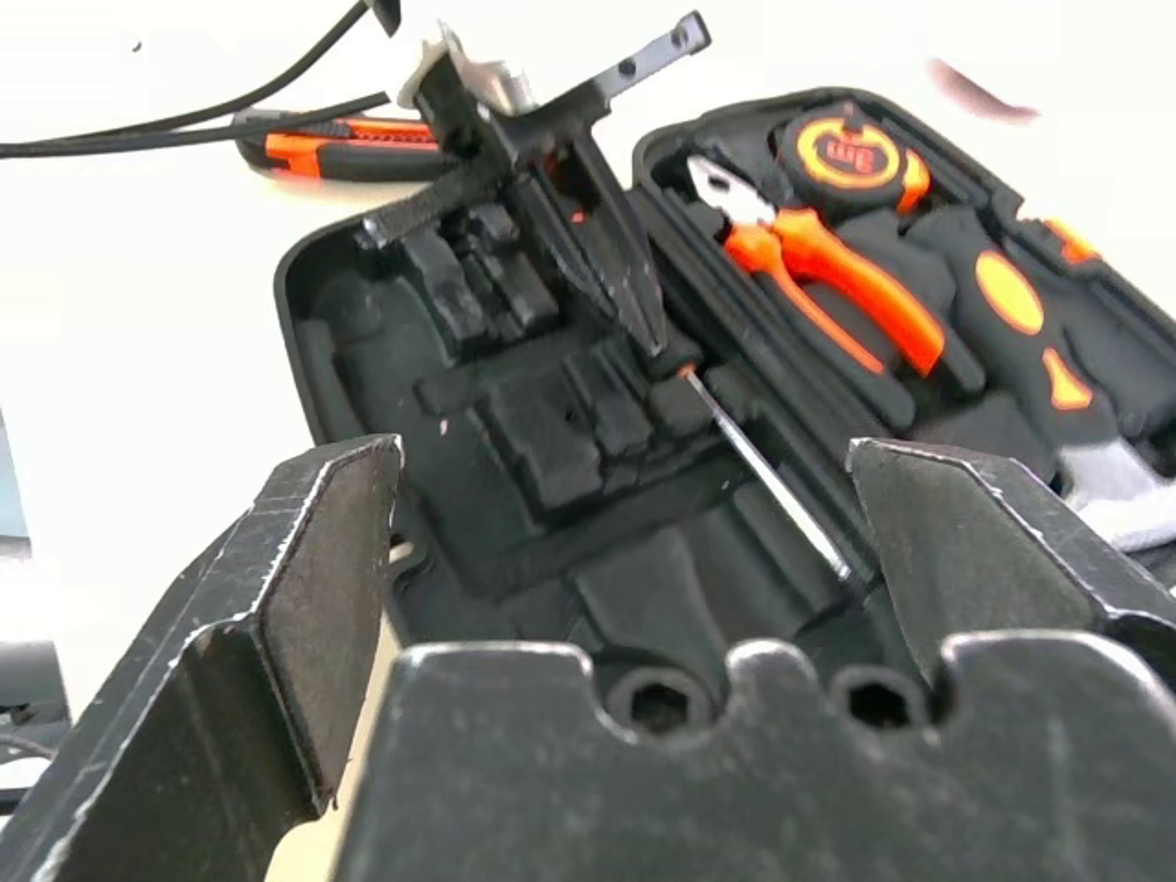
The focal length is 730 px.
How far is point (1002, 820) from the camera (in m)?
0.041
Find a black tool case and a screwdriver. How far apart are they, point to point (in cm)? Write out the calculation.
Black tool case: pixel (577, 506), depth ≈ 22.4 cm
Screwdriver: pixel (728, 427), depth ≈ 23.9 cm
Gap across the image ≈ 5.5 cm
Depth gap = 23.9 − 22.4 = 1.5 cm
Straight-line distance = √(gap across the image² + depth gap²) = √(5.5² + 1.5²) = 5.7 cm
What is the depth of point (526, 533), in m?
0.227
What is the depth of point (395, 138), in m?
0.318
